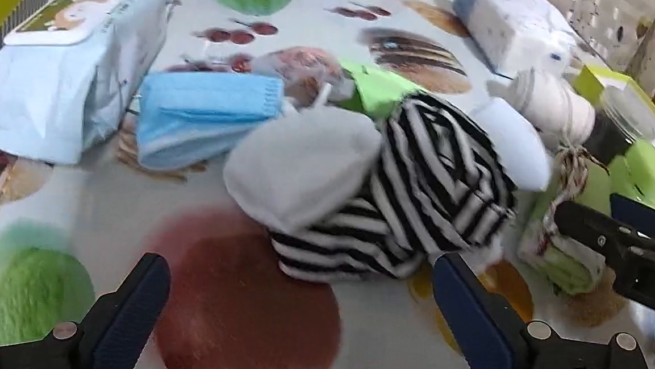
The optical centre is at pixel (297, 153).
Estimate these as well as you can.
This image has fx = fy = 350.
Give the 3D coordinates of the wipes pack relative to the camera origin, in inches, with the axis convention x right, y up, z backward. (-4.6, 1.9, -5.8)
